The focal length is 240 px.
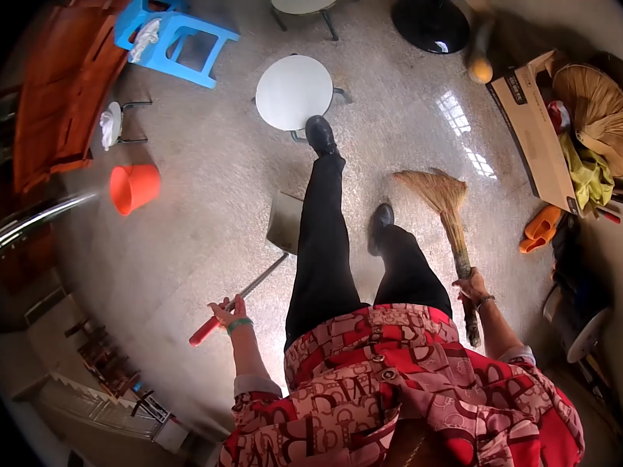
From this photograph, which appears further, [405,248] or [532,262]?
[532,262]

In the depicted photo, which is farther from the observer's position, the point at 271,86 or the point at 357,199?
the point at 357,199

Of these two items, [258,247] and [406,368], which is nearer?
[406,368]

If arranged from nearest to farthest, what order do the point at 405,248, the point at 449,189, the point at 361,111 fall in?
1. the point at 405,248
2. the point at 449,189
3. the point at 361,111

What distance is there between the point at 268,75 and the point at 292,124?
21.3cm

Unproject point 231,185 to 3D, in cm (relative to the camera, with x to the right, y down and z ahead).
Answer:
(-42.4, -25.0, 119.8)

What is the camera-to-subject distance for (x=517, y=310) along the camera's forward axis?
3.120 feet

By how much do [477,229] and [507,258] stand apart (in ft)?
0.833

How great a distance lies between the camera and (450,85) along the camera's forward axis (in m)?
0.747

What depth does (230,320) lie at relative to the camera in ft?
1.583

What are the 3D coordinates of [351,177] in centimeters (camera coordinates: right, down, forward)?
(17.3, -24.2, 101.5)

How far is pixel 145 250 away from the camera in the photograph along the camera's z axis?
5.364ft

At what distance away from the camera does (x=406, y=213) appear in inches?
39.47

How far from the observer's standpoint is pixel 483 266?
38.03 inches

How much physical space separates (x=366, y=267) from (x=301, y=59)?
36.98 inches

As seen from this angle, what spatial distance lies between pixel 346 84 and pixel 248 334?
38.68 inches

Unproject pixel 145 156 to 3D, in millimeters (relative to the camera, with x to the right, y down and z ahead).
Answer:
(-1150, -520, 1290)

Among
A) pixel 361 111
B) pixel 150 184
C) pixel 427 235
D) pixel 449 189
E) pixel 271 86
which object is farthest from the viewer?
pixel 150 184

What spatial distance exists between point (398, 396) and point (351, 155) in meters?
0.949

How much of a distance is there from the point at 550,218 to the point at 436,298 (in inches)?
38.06

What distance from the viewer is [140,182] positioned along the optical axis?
1131 mm

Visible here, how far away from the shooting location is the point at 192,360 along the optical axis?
1.920 m

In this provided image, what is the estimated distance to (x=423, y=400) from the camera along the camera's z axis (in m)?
0.130
